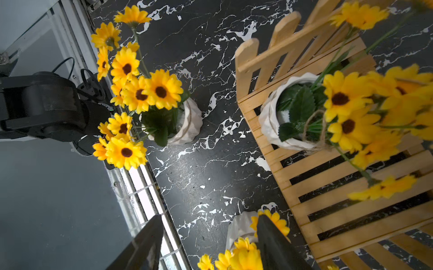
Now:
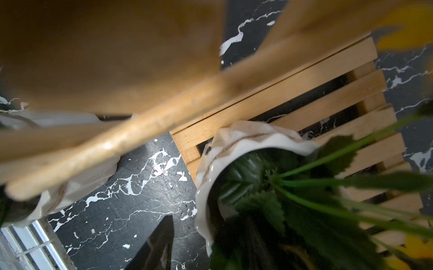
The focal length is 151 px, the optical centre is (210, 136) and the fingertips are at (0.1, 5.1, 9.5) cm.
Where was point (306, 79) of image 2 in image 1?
[323, 63]
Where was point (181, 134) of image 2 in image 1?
[244, 102]
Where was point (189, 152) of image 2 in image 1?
[249, 113]
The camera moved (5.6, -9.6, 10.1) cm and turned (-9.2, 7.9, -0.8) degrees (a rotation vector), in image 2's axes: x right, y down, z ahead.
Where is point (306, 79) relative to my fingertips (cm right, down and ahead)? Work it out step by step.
Same point in image 1: (323, 63)
Lens distortion: small, but non-square pixels can throw off triangulation
Estimated depth ≈ 14.5 cm
Right of the camera ≈ 9.2 cm
Down from the camera ≈ -5.2 cm
From the fingertips = (right, down, depth) − fingertips = (9.2, -5.2, 14.5) − (0.1, 5.1, 9.5) = (9.1, -10.3, 5.0) cm
Between the fingers? no
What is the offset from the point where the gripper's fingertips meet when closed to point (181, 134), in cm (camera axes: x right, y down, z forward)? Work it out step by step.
Same point in image 1: (244, 102)
Lens distortion: small
Without the rotation = (244, 102) rotated by (9.2, -7.9, 0.8) degrees = (224, 77)
Shift in y = 77 − 134 = -57 px
Pixels from centre = 77 − 136 = -59 px
Depth = (focal length × move down − pixels from centre × move ahead) / shift = (151 × (-9.6) − (-59) × 10.1) / (-57) = (-1449.6 − (-595.9)) / (-57) = -853.7 / (-57) = 15.0 cm
Right of the camera = (x − centre x) × depth / focal length = (181 − 210) × 15.0 / 151 = -2.9 cm
Down from the camera = (y − centre y) × depth / focal length = (134 − 136) × 15.0 / 151 = -0.2 cm
From the fingertips = (right, down, depth) − fingertips = (-2.9, -0.2, 15.0) − (0.1, 5.1, 9.5) = (-3.0, -5.3, 5.5) cm
Between the fingers? no
